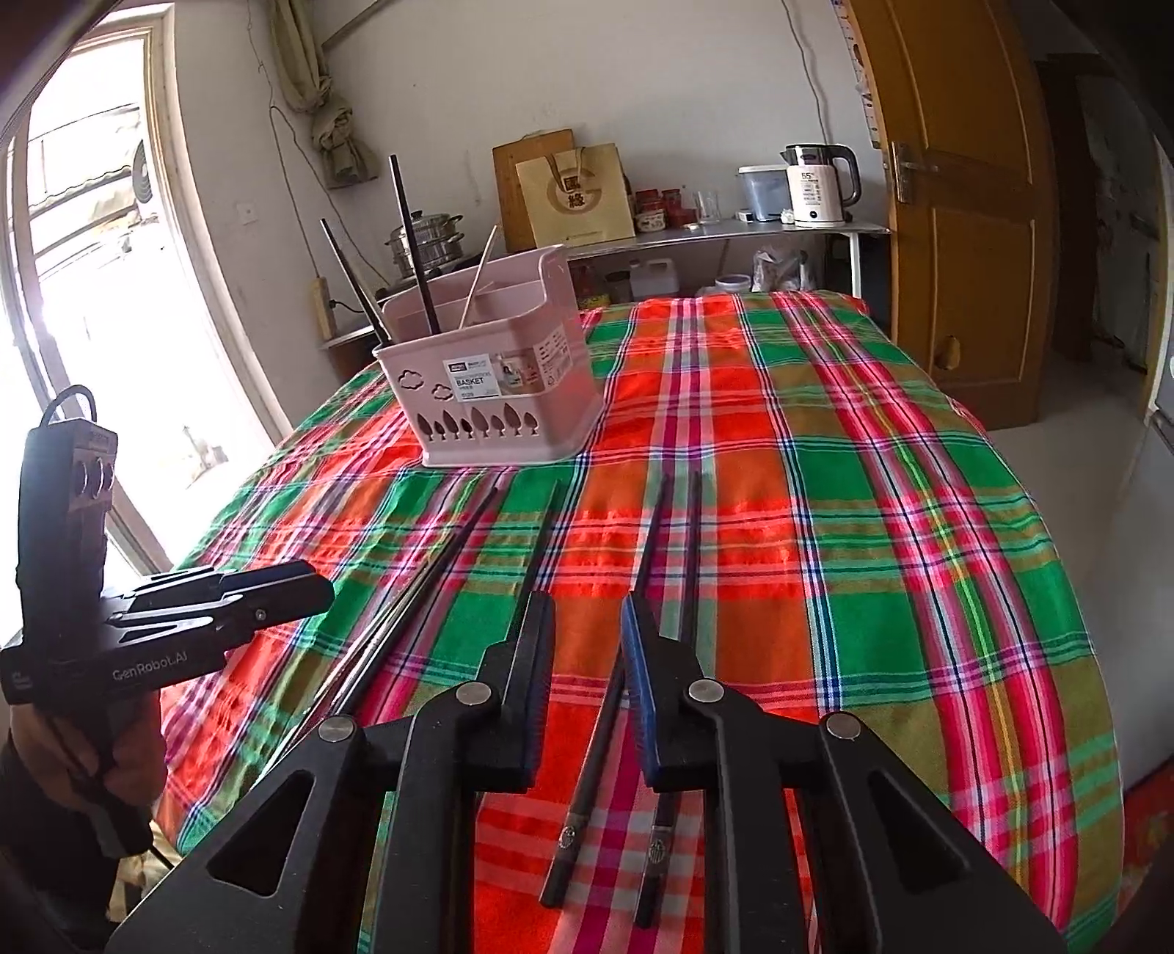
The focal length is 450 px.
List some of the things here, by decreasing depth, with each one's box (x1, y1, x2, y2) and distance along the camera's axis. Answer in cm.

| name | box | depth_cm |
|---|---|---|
| wooden cutting board | [493, 128, 575, 253] | 142.8 |
| clear plastic container | [629, 258, 679, 302] | 139.7 |
| clear plastic container | [715, 274, 752, 294] | 135.9 |
| stainless steel pot | [385, 211, 464, 278] | 127.3 |
| beige paper bag | [517, 144, 635, 247] | 115.2 |
| clear plastic container | [738, 164, 792, 222] | 105.9 |
| electric kettle | [781, 144, 861, 227] | 86.6 |
| pink plastic basket | [374, 247, 602, 467] | 29.4 |
| black chopstick | [506, 480, 563, 640] | 28.4 |
| black chopstick | [634, 470, 702, 928] | 12.2 |

